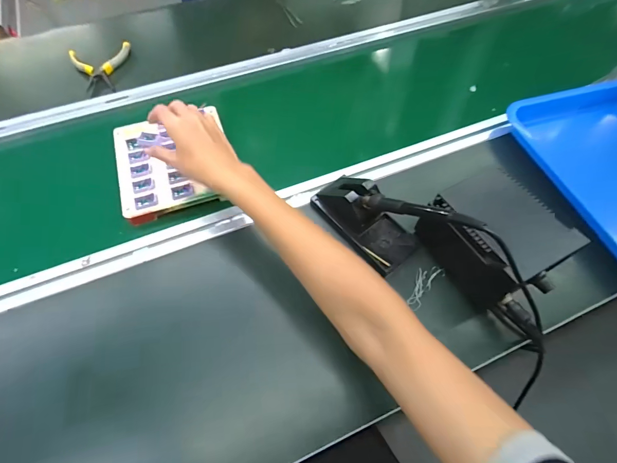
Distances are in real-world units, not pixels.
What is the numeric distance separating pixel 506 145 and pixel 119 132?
27.30 inches

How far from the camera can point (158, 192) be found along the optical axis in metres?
0.49

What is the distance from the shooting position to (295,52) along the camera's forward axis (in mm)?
694

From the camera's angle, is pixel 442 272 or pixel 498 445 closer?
pixel 498 445

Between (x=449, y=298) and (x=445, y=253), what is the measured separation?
0.06 m

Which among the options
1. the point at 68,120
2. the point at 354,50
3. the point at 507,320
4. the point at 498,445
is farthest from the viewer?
the point at 354,50

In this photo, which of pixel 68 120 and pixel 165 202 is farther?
pixel 68 120

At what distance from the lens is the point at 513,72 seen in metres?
1.36

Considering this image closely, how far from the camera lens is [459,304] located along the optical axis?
16.97 inches

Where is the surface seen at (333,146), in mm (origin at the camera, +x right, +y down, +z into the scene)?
(140, -468, 1799)

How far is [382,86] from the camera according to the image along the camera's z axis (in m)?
1.46

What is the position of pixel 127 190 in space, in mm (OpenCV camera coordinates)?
(-275, -62, 485)

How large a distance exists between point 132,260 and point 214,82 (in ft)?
1.30

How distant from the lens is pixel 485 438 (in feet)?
0.64

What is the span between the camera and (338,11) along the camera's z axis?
1.02 m

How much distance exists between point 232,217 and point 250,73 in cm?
35.7

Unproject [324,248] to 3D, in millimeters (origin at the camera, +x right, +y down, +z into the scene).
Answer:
(16, 17, 321)

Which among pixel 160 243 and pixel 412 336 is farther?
pixel 160 243

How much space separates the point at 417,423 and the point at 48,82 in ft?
4.12

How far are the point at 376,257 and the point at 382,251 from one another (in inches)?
0.50

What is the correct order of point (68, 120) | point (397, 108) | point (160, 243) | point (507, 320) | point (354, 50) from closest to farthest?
1. point (507, 320)
2. point (160, 243)
3. point (68, 120)
4. point (354, 50)
5. point (397, 108)

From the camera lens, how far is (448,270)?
431mm

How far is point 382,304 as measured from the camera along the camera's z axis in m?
0.29
